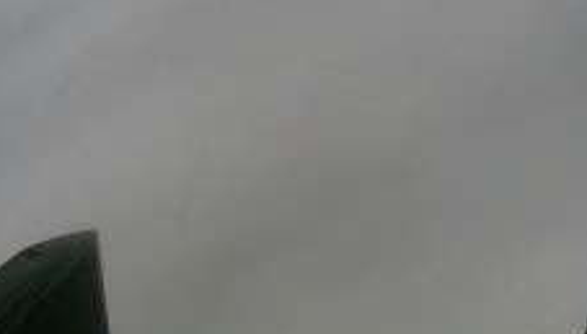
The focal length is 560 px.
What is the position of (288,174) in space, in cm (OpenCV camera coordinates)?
(-0.2, 0.3, 18.3)

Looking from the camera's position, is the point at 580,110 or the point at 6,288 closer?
the point at 6,288

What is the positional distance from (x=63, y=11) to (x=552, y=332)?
0.630ft

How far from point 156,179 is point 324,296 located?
68 millimetres

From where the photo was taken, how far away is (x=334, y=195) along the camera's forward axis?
184 millimetres

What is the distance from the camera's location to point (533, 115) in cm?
18.3

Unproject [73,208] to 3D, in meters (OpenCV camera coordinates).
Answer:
(-0.072, 0.014, 0.182)

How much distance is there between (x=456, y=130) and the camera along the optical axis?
0.18 metres

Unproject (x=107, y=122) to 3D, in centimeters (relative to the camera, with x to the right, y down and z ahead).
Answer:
(-5.9, -1.4, 18.0)

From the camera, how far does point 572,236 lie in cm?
18.7

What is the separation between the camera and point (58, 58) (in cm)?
17.8

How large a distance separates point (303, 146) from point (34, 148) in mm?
86

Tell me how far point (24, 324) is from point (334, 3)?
139 mm

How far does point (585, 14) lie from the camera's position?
181mm

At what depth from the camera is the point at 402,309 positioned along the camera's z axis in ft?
0.62

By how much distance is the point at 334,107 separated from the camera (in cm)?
18.1

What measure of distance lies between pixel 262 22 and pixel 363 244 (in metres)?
0.08

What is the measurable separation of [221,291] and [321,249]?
0.04 meters

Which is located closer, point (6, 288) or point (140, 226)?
point (6, 288)

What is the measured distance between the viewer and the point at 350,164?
183 millimetres
